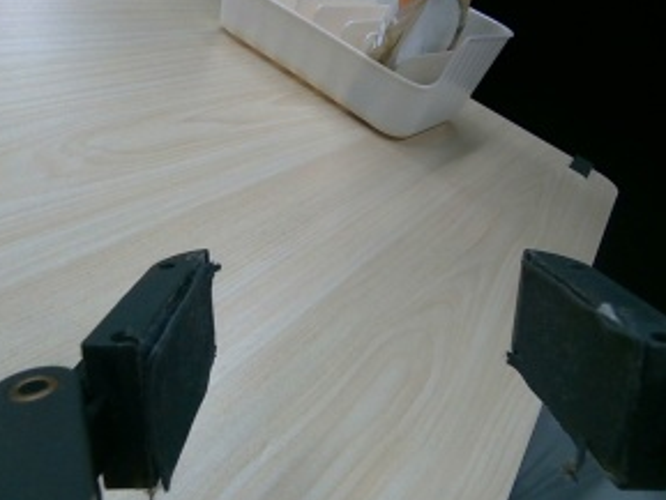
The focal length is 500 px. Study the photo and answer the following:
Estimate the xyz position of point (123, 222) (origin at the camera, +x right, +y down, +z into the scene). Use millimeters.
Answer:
(-98, -13, 232)

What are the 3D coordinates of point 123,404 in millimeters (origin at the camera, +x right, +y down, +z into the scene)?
(-29, 21, 68)

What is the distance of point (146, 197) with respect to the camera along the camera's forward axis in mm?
251

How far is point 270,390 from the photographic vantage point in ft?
0.63

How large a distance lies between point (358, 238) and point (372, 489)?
145 millimetres

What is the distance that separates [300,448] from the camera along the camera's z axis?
18.0 cm

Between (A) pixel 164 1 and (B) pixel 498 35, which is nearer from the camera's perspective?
(B) pixel 498 35

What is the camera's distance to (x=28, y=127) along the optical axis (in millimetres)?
259

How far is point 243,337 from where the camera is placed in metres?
0.21

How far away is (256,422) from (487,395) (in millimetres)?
112

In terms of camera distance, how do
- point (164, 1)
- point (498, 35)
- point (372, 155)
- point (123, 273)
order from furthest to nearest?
point (164, 1) → point (498, 35) → point (372, 155) → point (123, 273)

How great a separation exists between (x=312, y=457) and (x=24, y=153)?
0.660 ft

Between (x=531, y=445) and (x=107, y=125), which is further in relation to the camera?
(x=107, y=125)

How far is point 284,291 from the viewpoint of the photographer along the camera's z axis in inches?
9.30

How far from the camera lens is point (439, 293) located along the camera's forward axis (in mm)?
277

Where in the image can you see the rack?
[344,58]

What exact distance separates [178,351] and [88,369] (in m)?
0.01

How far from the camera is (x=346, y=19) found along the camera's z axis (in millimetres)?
444
